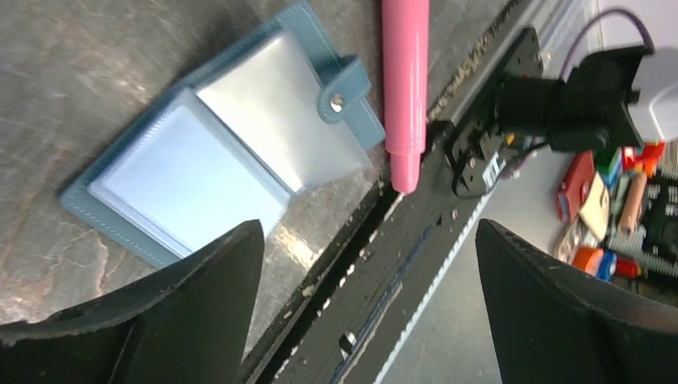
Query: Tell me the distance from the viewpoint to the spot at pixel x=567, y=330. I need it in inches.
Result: 3.1 inches
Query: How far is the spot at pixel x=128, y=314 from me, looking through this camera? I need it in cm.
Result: 7.6 centimetres
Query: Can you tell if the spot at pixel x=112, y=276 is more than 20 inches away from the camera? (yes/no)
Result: no
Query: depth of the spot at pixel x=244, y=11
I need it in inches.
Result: 9.9 inches
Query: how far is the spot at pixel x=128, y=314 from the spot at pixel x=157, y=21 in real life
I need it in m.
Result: 0.188 metres
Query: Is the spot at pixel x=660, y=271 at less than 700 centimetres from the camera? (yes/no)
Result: yes
